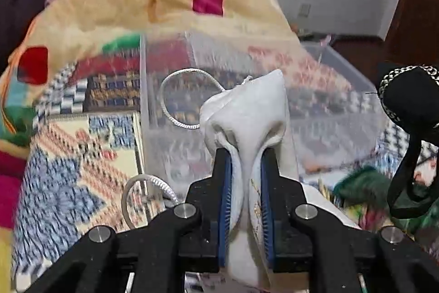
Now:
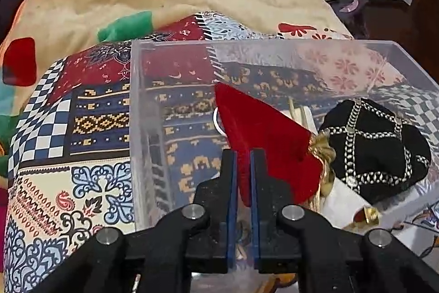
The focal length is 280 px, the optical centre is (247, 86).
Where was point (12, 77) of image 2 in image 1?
[26, 76]
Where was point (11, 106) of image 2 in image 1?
[25, 98]
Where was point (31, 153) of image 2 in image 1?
[57, 108]
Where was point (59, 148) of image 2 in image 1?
[79, 106]
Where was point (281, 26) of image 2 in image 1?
[250, 48]
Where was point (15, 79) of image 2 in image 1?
[29, 78]
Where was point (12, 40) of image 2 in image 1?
[27, 47]
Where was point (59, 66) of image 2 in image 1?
[71, 67]
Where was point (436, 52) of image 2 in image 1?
hidden
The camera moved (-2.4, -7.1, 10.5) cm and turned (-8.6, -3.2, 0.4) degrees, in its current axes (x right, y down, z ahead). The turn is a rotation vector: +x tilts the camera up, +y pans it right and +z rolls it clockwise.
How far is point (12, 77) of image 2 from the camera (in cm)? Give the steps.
In image 1: (26, 76)
Lens distortion: too large to triangulate
Estimated depth ≈ 36.9 cm
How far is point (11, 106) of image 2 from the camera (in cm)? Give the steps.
In image 1: (25, 98)
Lens distortion: too large to triangulate
Estimated depth ≈ 34.4 cm
